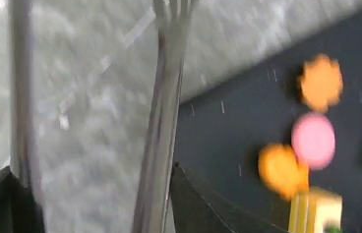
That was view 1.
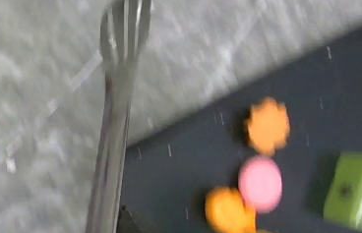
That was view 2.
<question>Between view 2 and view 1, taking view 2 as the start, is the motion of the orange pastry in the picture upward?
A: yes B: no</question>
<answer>A</answer>
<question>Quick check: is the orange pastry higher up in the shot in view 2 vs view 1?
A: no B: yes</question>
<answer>A</answer>
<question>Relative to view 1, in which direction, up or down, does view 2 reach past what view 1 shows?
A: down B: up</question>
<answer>B</answer>
